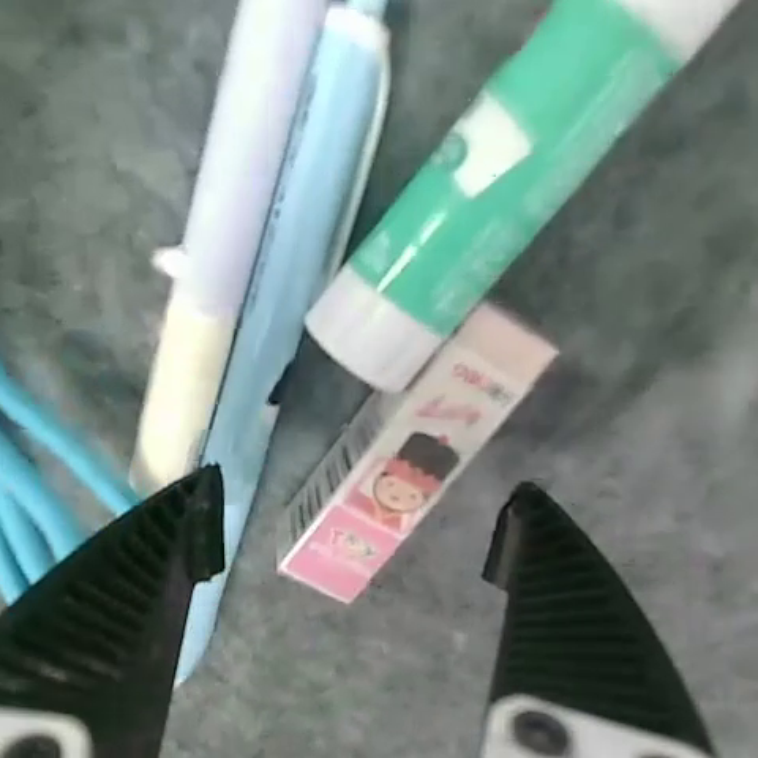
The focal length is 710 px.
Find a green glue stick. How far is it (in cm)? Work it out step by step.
Position in the image: (561, 101)
Edge pixels: (463, 116), (563, 203)
Size in the image = sqrt((563 - 463)^2 + (203 - 116)^2) = 133 px
Real size ≈ 1.9 cm
Depth = focal length * real size / size in the image = 710 * 1.9 / 133 = 10.1 cm
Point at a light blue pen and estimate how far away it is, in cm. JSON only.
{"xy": [340, 114], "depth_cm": 10.8}
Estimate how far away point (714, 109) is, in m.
0.113
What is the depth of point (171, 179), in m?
0.120
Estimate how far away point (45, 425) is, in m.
0.134
